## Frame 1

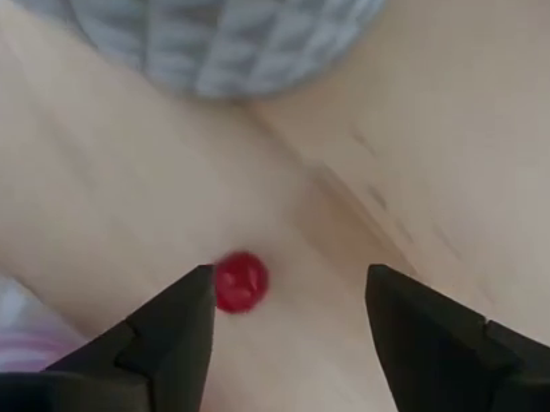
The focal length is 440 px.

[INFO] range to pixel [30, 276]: 18.9 cm
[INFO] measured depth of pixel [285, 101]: 17.0 cm
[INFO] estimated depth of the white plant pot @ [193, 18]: 9.8 cm
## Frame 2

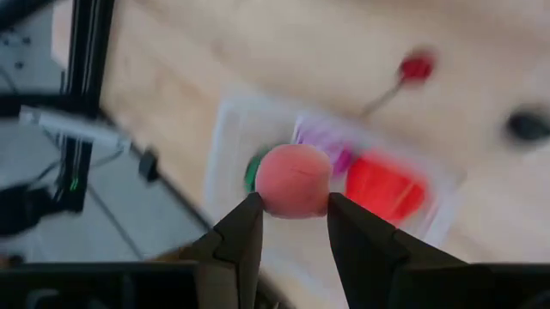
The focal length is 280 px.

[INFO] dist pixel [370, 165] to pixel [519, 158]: 10.0 cm
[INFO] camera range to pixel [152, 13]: 37.6 cm
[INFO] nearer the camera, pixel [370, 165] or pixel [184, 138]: Pixel [370, 165]
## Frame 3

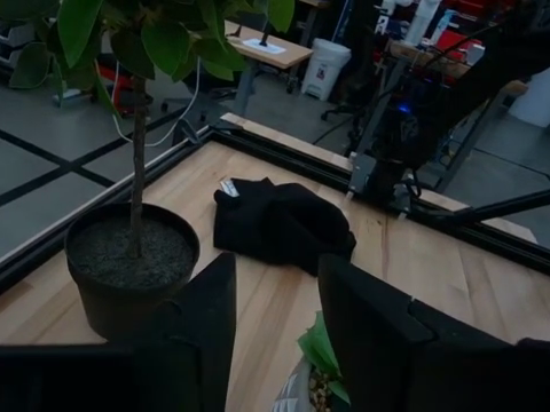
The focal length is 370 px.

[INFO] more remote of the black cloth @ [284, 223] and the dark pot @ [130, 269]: The black cloth
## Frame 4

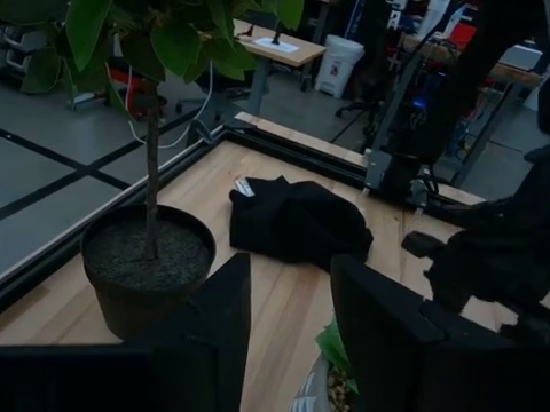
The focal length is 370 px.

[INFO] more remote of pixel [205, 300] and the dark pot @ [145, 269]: The dark pot @ [145, 269]
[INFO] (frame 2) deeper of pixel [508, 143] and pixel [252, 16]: Pixel [252, 16]
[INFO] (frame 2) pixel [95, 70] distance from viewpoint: 47.9 cm
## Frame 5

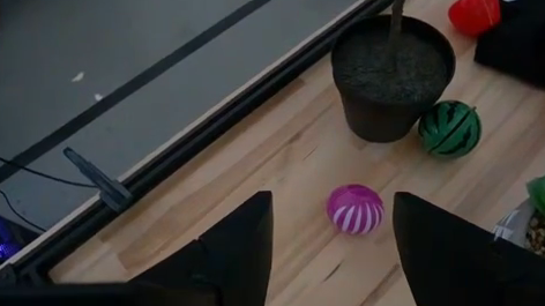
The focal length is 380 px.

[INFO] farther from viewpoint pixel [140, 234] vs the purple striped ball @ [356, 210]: Pixel [140, 234]
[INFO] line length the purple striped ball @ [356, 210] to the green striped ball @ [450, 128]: 12.8 cm
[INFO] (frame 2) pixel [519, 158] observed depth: 19.1 cm
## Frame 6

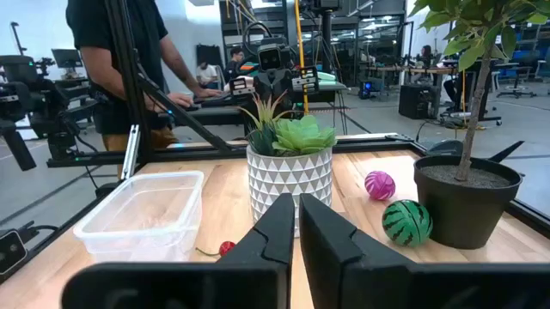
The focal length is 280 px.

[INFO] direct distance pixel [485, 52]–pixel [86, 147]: 98.3 cm
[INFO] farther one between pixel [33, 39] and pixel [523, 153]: Pixel [33, 39]
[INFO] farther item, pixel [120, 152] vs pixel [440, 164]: Pixel [120, 152]
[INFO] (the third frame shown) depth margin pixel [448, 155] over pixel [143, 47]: 311.0 cm
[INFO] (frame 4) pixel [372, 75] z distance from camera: 424.6 cm
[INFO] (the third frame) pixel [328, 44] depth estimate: 430.5 cm
